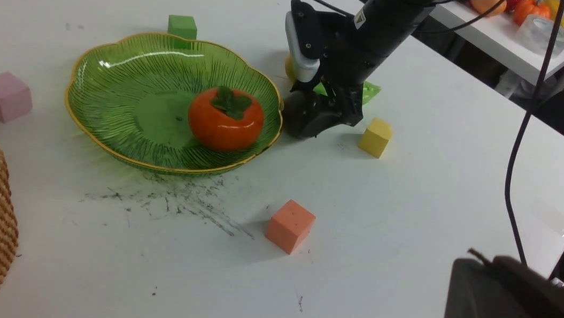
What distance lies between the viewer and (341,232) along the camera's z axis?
577mm

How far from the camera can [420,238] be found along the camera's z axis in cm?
60.7

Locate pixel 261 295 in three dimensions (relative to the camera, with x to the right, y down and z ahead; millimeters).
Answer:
(-20, 137, 482)

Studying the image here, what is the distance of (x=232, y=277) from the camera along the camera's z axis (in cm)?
48.9

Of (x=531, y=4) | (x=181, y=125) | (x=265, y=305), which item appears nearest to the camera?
(x=265, y=305)

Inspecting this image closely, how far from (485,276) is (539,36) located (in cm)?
120.2

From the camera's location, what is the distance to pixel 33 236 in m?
0.458

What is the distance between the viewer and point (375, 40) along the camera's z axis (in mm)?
528

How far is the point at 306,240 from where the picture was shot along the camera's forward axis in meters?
0.552

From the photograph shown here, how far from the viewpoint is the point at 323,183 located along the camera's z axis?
2.064 feet

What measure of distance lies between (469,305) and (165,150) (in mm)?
518

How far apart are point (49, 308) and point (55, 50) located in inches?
15.12

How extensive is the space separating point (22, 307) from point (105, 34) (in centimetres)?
44.2

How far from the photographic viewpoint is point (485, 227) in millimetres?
659

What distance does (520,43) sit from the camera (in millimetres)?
1143

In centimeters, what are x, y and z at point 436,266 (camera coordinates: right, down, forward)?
(18.8, 13.0, 58.0)

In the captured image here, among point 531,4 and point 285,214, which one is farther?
point 531,4

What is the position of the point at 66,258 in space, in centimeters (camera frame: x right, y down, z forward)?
(-19.8, 9.2, 45.1)

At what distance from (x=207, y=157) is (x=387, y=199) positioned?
0.244 metres

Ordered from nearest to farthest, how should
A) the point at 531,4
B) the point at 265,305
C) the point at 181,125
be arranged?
1. the point at 265,305
2. the point at 181,125
3. the point at 531,4

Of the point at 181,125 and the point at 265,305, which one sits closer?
the point at 265,305

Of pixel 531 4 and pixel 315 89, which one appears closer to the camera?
pixel 315 89

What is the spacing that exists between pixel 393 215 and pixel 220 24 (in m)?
0.452
